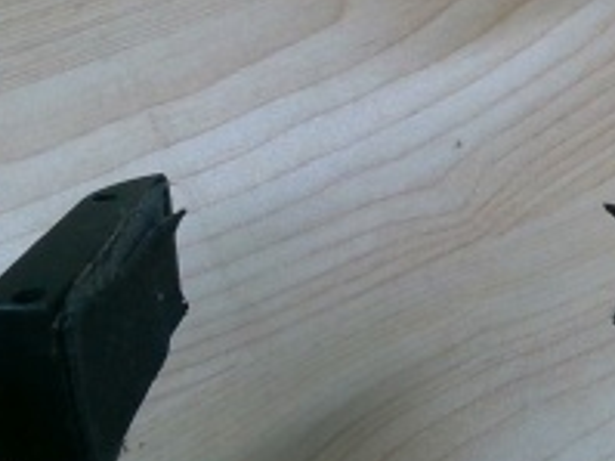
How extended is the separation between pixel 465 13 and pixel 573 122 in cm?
4.3

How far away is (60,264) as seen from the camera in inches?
3.22

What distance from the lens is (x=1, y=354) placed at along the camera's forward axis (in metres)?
0.07

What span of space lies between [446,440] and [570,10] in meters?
0.13

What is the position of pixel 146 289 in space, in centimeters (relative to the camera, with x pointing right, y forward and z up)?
(-2.3, 9.8, -0.8)

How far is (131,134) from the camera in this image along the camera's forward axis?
168 mm

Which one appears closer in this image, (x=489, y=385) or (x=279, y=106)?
(x=489, y=385)

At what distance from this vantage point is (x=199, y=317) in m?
0.15

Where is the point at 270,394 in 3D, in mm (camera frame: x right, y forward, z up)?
(-8, 146, -35)

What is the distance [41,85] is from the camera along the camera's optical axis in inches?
6.78

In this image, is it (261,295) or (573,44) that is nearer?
(261,295)

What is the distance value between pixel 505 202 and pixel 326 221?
0.148 feet

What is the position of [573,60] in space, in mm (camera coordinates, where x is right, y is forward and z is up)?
(74, 181, 47)

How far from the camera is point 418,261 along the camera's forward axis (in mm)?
158

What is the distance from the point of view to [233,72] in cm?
17.6

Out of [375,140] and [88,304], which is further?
[375,140]

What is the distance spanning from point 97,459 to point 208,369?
0.220ft

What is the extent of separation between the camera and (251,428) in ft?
0.47

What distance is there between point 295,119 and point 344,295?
4.8 cm

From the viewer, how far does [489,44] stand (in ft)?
0.60

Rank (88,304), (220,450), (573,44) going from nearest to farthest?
(88,304) → (220,450) → (573,44)

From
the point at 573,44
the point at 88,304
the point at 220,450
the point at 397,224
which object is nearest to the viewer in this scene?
the point at 88,304

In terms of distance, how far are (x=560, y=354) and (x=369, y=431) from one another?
0.05m
